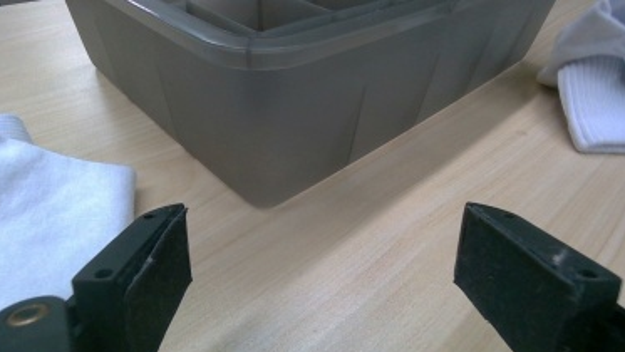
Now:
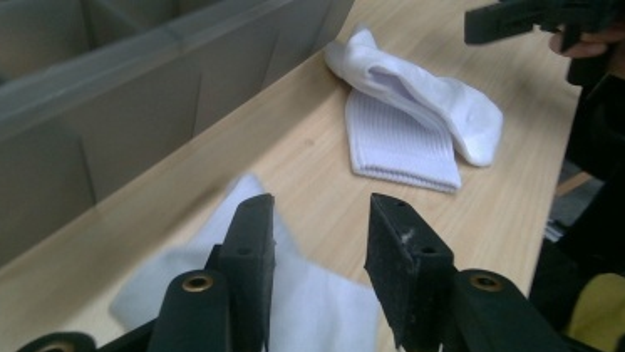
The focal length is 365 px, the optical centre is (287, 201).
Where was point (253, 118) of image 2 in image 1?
[461, 115]
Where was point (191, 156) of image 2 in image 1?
[413, 140]
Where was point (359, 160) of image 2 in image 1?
[586, 138]
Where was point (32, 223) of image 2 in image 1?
[314, 162]
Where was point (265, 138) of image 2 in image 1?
[477, 128]
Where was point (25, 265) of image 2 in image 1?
[299, 202]
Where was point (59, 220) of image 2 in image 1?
[324, 169]
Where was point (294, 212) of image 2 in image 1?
[523, 183]
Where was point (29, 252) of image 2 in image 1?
[301, 194]
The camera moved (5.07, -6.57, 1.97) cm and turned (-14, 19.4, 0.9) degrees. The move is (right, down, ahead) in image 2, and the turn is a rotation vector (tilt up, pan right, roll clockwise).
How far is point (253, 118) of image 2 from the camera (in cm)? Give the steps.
Match in image 1: (461, 115)
Lens distortion: small
With the camera's turn undone = (461, 115) rotated by (14, -19.4, -0.9) degrees = (332, 25)
Shift in y = 25 - 118 = -93 px
Pixels from centre = 25 - 201 = -176 px
Depth = (focal length × move down - pixels from centre × move ahead) / shift = (365 × (-6.57) - (-176) × 1.97) / (-93) = (-2398.05 - (-346.72)) / (-93) = -2051.33 / (-93) = 22.1 cm
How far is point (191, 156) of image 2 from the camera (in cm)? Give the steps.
Match in image 1: (413, 140)
Lens distortion: small
With the camera's turn undone = (413, 140) rotated by (14, -19.4, -0.9) degrees = (287, 47)
Shift in y = 47 - 156 = -109 px
Pixels from centre = 47 - 201 = -154 px
Depth = (focal length × move down - pixels from centre × move ahead) / shift = (365 × (-6.57) - (-154) × 1.97) / (-109) = (-2398.05 - (-303.38)) / (-109) = -2094.67 / (-109) = 19.2 cm
